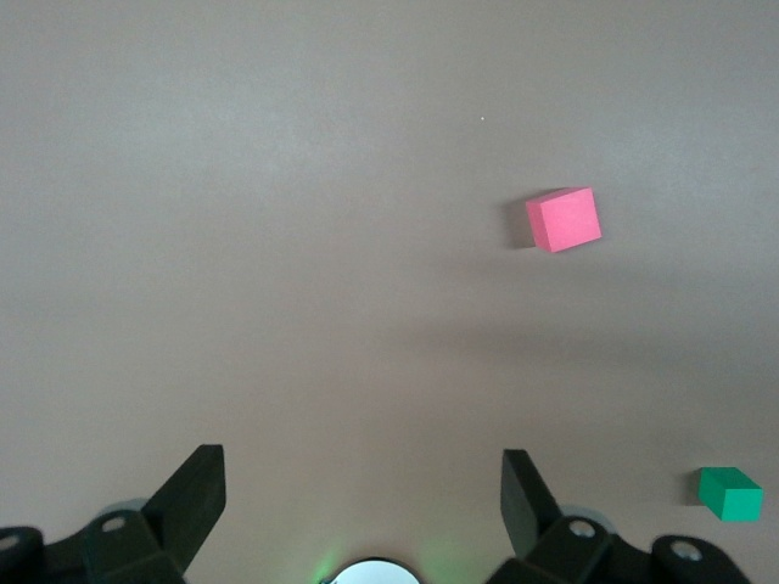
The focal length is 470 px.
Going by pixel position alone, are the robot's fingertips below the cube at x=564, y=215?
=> yes
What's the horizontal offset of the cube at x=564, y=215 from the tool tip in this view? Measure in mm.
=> right 202 millimetres
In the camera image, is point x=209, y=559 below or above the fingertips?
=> below
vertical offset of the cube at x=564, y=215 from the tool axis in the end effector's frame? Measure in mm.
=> up 121 millimetres
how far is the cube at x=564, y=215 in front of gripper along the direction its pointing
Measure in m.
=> roughly 0.379 metres
